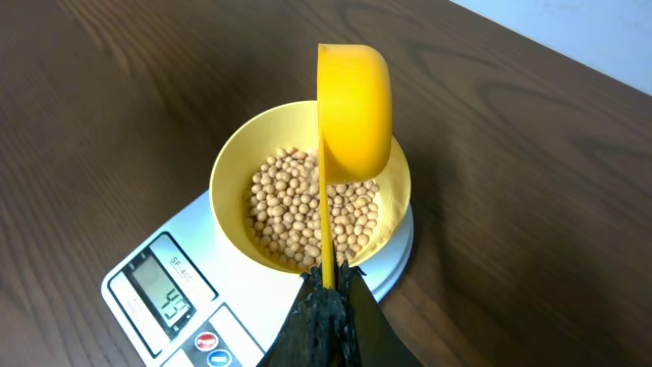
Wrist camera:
Would point x=563, y=118 be more than 10 cm from the camera in this shot? -> yes
Estimate how far from the lens point x=59, y=227 is. -> 27.3 cm
Estimate the true distance between point x=97, y=100 and point x=429, y=226. -> 35.2 cm
What is the distance between the camera and point x=265, y=297? -> 22.2 cm
Which has more distance from the camera: point x=351, y=274 or point x=429, y=226? -> point x=429, y=226
What's the depth to point x=97, y=100? -> 34.2 cm
